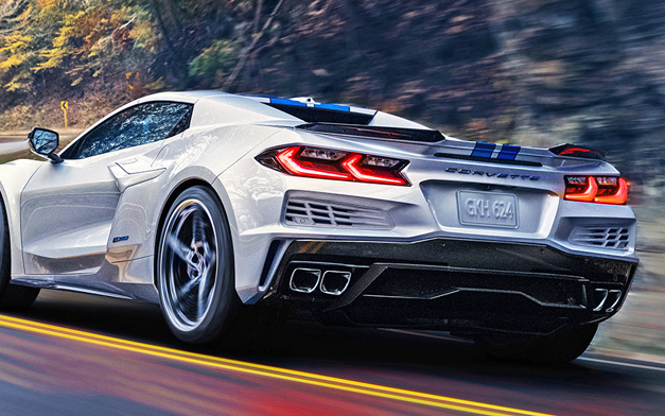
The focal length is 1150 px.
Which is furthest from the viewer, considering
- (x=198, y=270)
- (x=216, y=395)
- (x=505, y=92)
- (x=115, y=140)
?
(x=505, y=92)

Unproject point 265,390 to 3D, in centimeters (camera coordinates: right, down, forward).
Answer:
(-28, 75, 479)

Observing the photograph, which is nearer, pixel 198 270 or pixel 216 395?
pixel 216 395

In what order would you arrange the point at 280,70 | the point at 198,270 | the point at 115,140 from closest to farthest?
1. the point at 198,270
2. the point at 115,140
3. the point at 280,70

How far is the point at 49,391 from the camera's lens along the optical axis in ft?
15.4

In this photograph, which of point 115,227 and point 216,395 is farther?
point 115,227

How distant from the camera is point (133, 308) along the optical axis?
7.74 m

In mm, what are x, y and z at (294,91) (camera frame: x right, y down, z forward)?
(-540, -1637, 16206)

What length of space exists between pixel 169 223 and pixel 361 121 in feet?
4.20

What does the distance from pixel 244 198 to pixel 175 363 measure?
0.83 metres

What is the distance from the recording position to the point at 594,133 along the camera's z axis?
11.0 metres

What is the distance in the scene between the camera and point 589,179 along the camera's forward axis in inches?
219

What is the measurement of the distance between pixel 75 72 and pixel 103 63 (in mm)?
48952

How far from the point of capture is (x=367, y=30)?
1566 centimetres

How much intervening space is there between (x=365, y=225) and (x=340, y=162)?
305 mm

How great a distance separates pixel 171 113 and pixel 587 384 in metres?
2.64

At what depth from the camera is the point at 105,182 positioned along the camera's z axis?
255 inches

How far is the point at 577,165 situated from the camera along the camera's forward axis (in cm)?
560

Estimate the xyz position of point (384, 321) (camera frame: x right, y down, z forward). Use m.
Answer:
(0.23, 0.50, 5.17)

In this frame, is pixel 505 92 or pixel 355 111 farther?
pixel 505 92

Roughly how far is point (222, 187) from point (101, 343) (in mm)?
1194

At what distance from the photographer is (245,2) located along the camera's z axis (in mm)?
18149

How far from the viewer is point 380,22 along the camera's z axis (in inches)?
614
